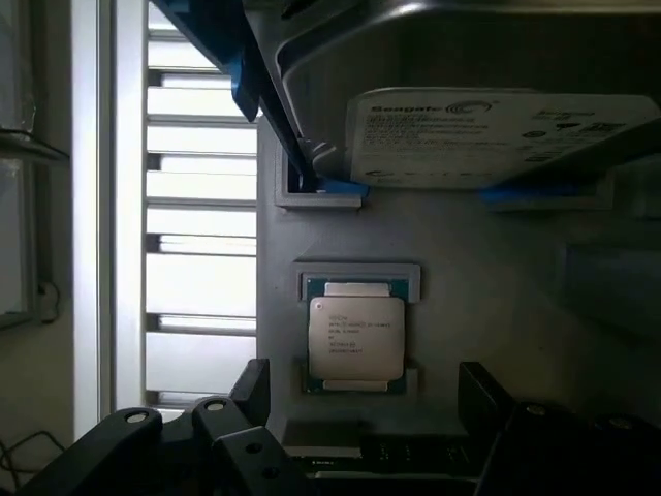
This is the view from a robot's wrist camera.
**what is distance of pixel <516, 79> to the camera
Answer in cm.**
6.2 cm

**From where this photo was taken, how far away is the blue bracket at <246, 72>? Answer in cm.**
6.2 cm

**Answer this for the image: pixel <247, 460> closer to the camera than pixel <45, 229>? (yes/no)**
yes

